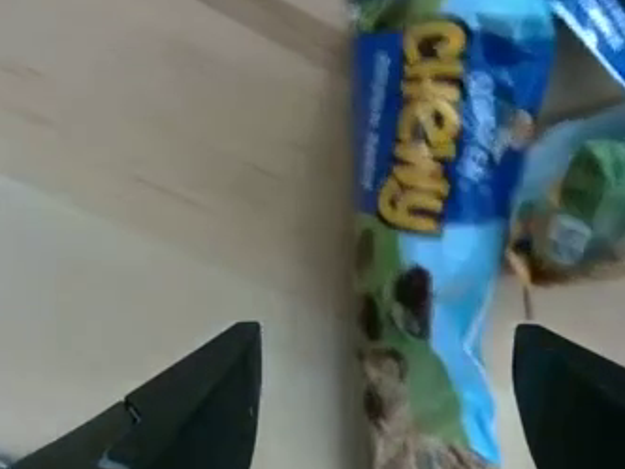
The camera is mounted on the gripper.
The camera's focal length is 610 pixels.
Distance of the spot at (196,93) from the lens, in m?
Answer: 0.113 m
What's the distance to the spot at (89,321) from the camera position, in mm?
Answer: 121 mm
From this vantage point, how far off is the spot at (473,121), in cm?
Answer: 9.6 cm
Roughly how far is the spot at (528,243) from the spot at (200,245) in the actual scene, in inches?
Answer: 2.5 in
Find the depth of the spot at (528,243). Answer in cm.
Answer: 11.2 cm
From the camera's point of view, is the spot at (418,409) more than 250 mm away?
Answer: no
